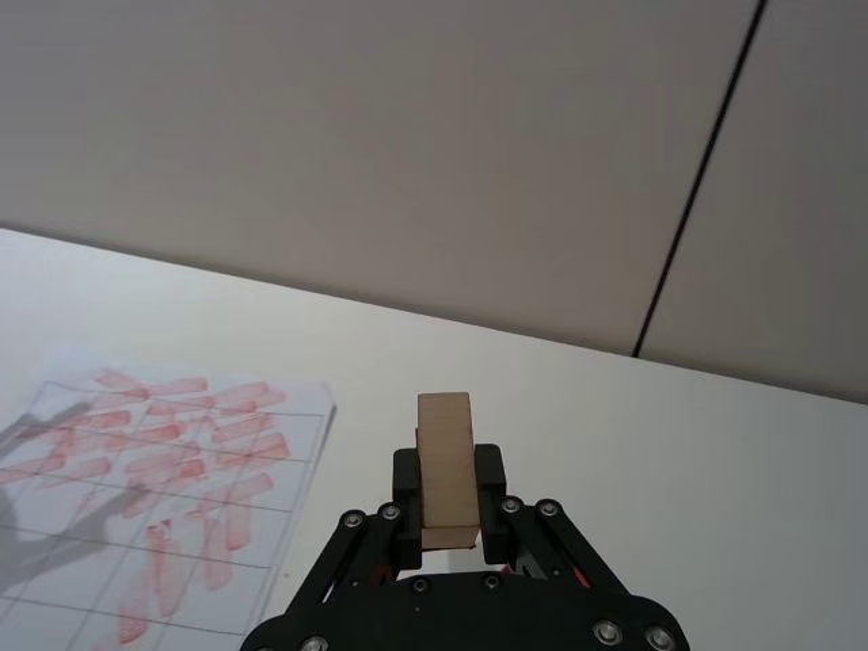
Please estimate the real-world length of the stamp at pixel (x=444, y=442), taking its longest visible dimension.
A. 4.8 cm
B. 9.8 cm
A
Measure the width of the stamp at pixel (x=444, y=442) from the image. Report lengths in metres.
0.017 m
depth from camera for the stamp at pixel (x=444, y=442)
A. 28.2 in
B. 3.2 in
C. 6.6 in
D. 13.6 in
C
